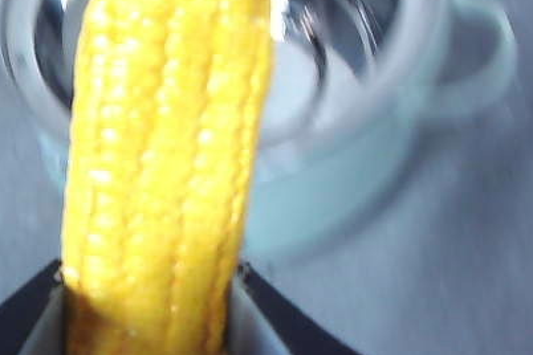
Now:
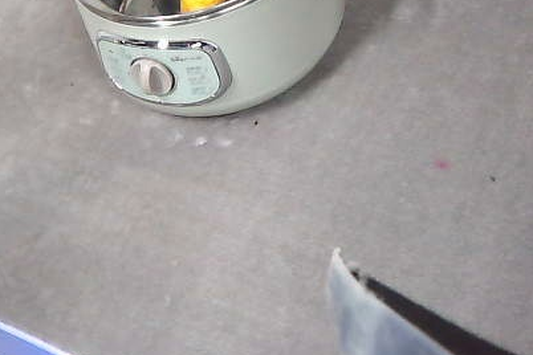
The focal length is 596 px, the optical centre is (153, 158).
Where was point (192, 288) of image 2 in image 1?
out of view
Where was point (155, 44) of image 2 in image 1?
hidden
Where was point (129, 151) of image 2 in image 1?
hidden
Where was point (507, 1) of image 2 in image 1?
out of view
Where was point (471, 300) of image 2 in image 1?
out of view
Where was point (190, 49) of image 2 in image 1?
hidden
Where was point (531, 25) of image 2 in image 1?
out of view
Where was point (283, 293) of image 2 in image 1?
out of view
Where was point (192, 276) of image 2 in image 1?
out of view
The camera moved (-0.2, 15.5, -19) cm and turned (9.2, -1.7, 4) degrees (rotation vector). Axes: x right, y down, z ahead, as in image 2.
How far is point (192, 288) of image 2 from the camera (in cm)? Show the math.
Match in image 1: out of view, so can't triangulate
Depth by eye ~ 47.8 cm
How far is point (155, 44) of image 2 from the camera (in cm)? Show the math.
Match in image 1: hidden, so can't triangulate
Depth by eye ~ 48.0 cm
